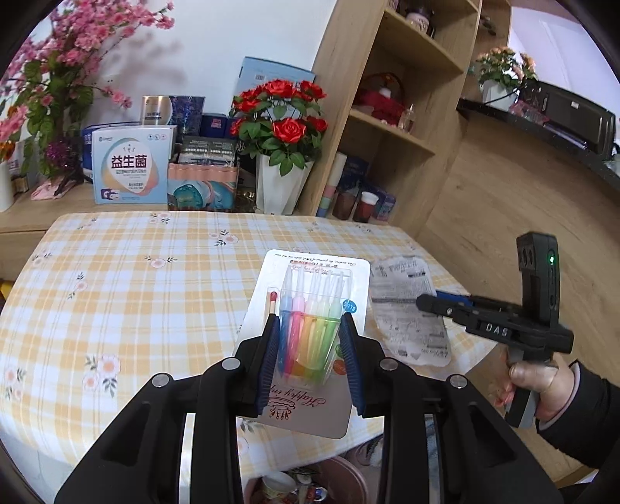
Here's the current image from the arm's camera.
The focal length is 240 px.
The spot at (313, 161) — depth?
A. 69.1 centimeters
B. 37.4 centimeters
A. 69.1 centimeters

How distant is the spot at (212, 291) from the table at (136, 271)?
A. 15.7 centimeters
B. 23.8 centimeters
A. 15.7 centimeters

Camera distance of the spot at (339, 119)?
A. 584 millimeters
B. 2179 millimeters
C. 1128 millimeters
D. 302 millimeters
A. 584 millimeters

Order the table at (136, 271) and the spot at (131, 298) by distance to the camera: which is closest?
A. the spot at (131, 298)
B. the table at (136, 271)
A. the spot at (131, 298)

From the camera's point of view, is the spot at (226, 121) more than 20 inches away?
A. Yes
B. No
A. Yes

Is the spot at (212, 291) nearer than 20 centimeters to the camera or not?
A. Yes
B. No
B. No

